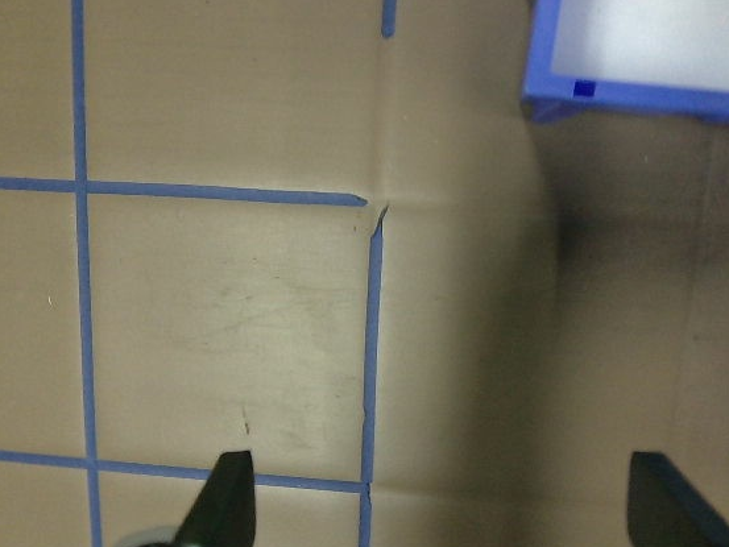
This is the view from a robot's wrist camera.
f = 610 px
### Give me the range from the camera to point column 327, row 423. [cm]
It's about 49.8 cm away.

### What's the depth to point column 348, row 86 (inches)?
About 17.8 in.

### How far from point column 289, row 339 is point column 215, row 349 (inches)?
2.5 in

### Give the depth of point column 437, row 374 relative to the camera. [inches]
I'd estimate 18.9 in.

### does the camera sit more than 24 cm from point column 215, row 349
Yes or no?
Yes.

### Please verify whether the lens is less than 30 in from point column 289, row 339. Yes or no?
Yes.

